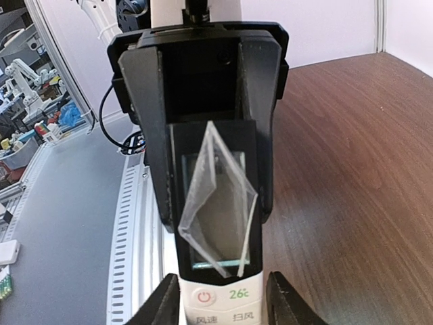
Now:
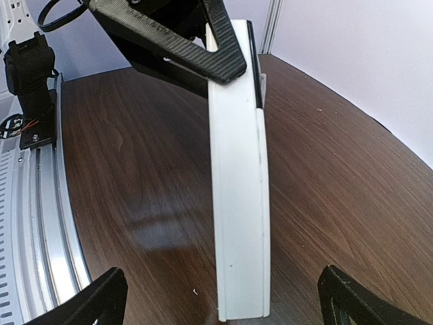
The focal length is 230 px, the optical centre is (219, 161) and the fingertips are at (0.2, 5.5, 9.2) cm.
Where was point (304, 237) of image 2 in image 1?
[404, 271]
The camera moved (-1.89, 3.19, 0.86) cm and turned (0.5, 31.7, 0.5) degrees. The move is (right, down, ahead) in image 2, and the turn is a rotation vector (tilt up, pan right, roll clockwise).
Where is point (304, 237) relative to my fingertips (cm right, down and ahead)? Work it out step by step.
In image 1: (404, 271)
Lens distortion: too large to triangulate
Depth ~ 25.3 cm
Right of the camera ~ 10.2 cm
Down from the camera ~ 9.2 cm
Offset = (right, down, depth) - fingertips = (10.2, 9.2, 25.3) - (0.2, 5.5, 9.2) = (10.0, 3.7, 16.1) cm
Would closing now pinch that exact spot? no
